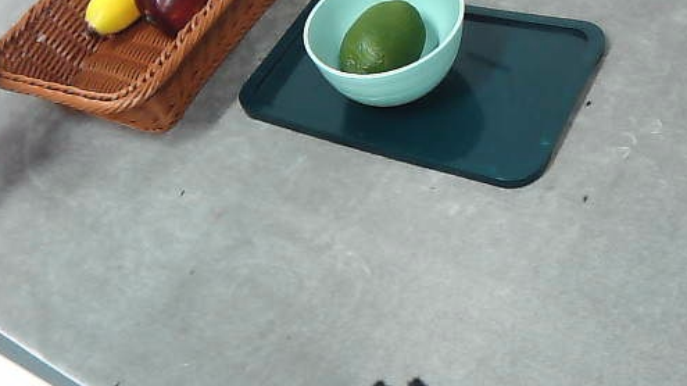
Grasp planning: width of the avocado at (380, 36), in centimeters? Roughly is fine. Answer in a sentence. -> The estimated width of the avocado at (380, 36) is 6 centimeters.
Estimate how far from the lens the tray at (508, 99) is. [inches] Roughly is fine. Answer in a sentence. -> The tray at (508, 99) is at a depth of 18 inches.
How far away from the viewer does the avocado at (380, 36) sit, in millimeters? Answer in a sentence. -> The avocado at (380, 36) lies at roughly 445 millimeters from the camera.
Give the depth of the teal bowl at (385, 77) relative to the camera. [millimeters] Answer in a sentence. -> The depth of the teal bowl at (385, 77) is 423 millimeters.
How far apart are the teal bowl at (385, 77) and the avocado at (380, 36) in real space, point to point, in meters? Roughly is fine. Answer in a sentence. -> The real-world distance between the teal bowl at (385, 77) and the avocado at (380, 36) is approximately 0.04 meters.
